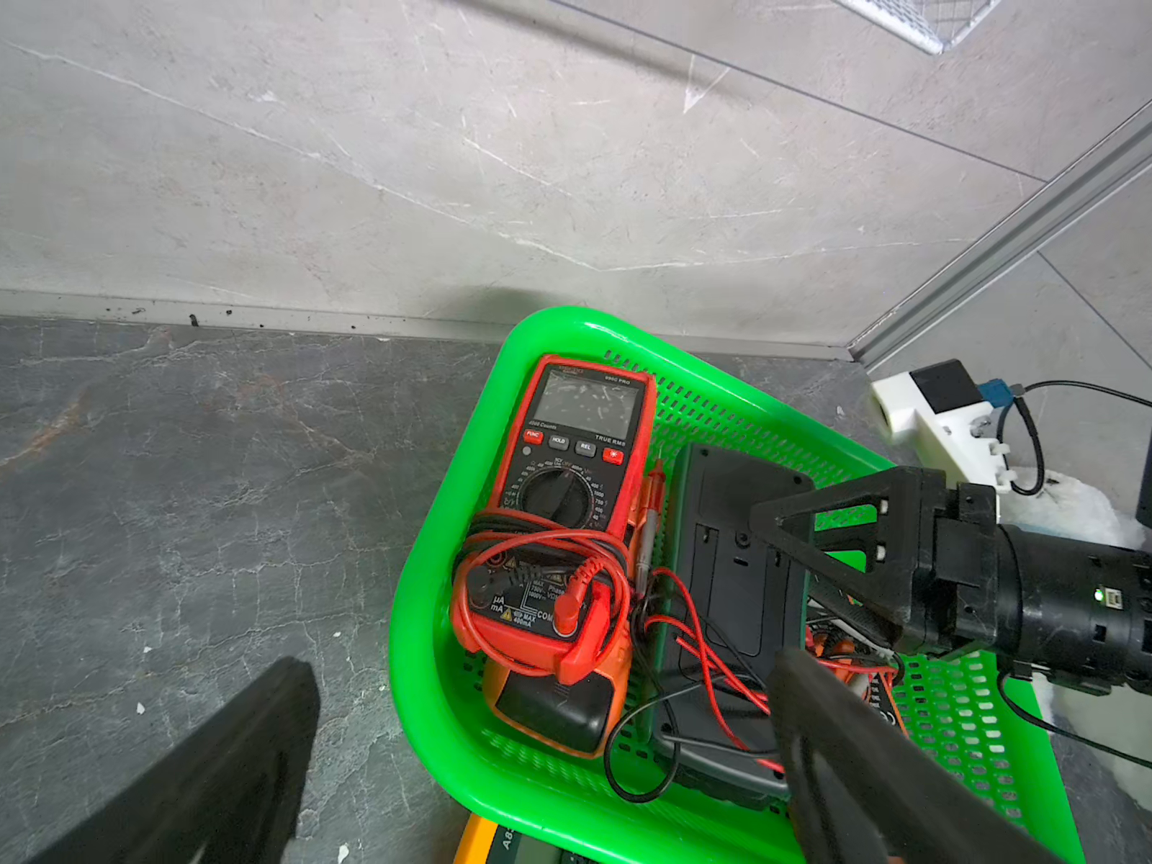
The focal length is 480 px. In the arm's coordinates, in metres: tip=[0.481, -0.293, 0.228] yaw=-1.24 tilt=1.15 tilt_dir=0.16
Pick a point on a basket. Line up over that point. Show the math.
Basket: at (536, 790)
Where the gripper would land: (434, 744)
Gap right in the image ≈ 0.042 m
Gap up in the image ≈ -0.013 m
Image right, in the arm's axes = (cos(yaw), sin(yaw)) = (cos(-1.24), sin(-1.24)) = (0.325, -0.946)
Image up, in the arm's axes = (-sin(yaw), cos(yaw)) = (0.946, 0.325)
Move = gap right × image right + gap up × image up = 0.042 × (0.325, -0.946) + (-0.013) × (0.946, 0.325) = (0.001, -0.044) m
New position = tip + move = (0.481, -0.293) + (0.001, -0.044) = (0.482, -0.337) m
Distance to move = √(0.001² + (-0.044)²) = 0.044 m
Lined up already (within 0.02 m)? 0.044 ≥ 0.02, so no
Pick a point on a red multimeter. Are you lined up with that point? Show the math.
Red multimeter: at (574, 457)
Where the gripper would land: (434, 744)
Gap right in the image ≈ 0.058 m
Gap up in the image ≈ 0.126 m
Image right, in the arm's axes = (cos(yaw), sin(yaw)) = (cos(-1.24), sin(-1.24)) = (0.325, -0.946)
Image up, in the arm's axes = (-sin(yaw), cos(yaw)) = (0.946, 0.325)
Move = gap right × image right + gap up × image up = 0.058 × (0.325, -0.946) + 0.126 × (0.946, 0.325) = (0.138, -0.014) m
New position = tip + move = (0.481, -0.293) + (0.138, -0.014) = (0.619, -0.307) m
Distance to move = √(0.138² + (-0.014)²) = 0.139 m
Lined up (within 0.02 m)? 0.139 ≥ 0.02, so no
